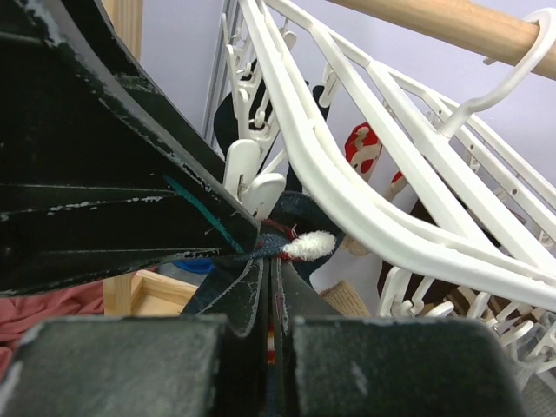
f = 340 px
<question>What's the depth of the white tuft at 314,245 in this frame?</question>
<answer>The depth is 12.9 centimeters.</answer>
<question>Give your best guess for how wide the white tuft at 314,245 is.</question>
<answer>Probably around 1.0 centimeters.</answer>
